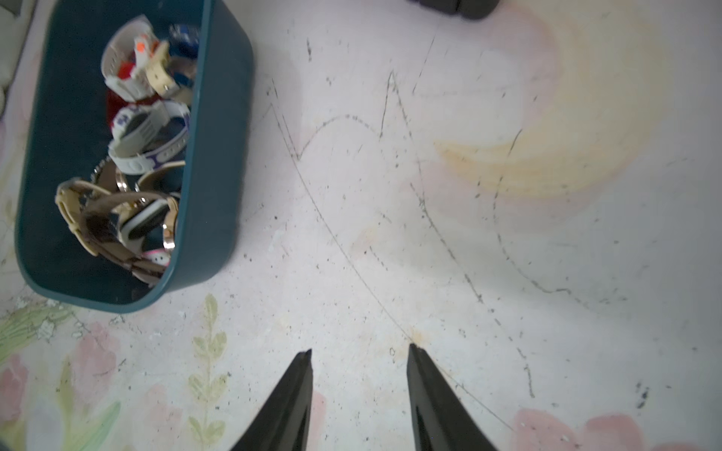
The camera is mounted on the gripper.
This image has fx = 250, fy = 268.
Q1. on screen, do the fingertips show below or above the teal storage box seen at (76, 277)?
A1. below

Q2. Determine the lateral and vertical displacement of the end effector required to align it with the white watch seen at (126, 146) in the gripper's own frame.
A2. 6.7 inches left; 2.0 inches up

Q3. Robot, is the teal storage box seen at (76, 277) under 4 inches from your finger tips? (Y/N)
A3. N

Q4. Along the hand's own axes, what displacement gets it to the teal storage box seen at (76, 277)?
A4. 9.3 inches left; 1.8 inches down; 4.1 inches forward

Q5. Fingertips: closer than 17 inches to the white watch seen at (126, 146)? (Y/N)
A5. Y

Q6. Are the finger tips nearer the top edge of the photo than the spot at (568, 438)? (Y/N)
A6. Y

